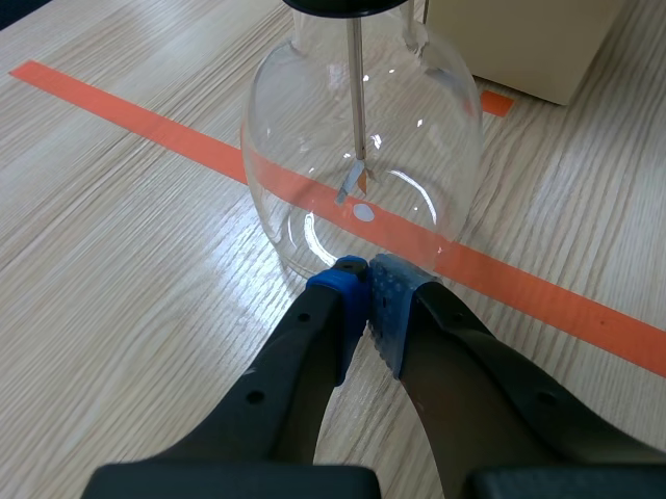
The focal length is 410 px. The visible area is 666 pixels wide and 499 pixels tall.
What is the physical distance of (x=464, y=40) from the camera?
24.5 centimetres

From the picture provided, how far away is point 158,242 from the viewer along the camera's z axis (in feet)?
0.689

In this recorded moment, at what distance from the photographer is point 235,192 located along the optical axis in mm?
224

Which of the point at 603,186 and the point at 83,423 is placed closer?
the point at 83,423

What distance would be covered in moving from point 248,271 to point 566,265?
0.489 feet

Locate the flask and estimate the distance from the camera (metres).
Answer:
[311,145], 0.133 metres

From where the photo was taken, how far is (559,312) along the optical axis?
176mm

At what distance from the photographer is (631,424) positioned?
5.94 inches

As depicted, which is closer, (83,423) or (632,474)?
(632,474)

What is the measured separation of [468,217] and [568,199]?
5.3 cm

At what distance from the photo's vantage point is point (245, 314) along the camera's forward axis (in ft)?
0.610

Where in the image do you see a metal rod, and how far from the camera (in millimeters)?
(356,83), 118 millimeters

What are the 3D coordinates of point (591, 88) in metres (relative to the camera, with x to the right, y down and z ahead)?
(0.157, -0.104, 0.248)

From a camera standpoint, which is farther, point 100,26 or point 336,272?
point 100,26

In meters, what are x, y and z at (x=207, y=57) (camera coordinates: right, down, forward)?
(-0.093, -0.144, 0.292)

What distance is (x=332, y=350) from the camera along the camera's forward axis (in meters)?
0.099

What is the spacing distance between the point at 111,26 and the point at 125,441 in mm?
324

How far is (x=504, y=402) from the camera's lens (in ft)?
0.221

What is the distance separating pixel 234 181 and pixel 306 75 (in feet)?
0.389
